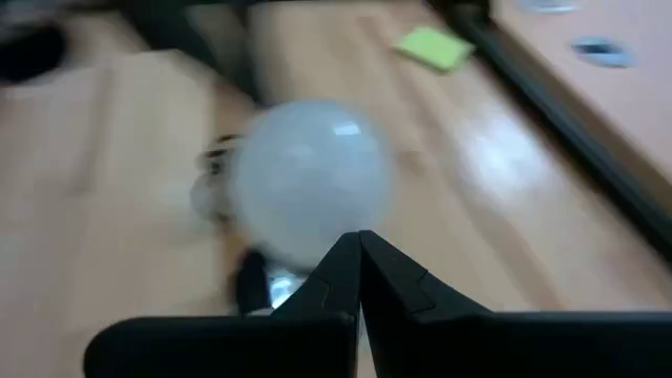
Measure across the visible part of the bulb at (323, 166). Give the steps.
Actual size ≈ 6.2 cm
Edges: (241, 223), (374, 131)
Apparent size = √((374 − 241)² + (223 − 131)²) = 162 px
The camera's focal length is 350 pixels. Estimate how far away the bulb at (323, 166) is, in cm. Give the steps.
Distance from the camera = focal length × actual size ÷ apparent size = 350 × 6.2 ÷ 162 = 13.4 cm
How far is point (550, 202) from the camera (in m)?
0.30
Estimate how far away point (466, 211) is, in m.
0.29
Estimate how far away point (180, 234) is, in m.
0.25
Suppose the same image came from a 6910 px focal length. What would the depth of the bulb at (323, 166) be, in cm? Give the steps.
Distance from the camera = focal length × actual size ÷ apparent size = 6910 × 6.2 ÷ 162 = 264.5 cm
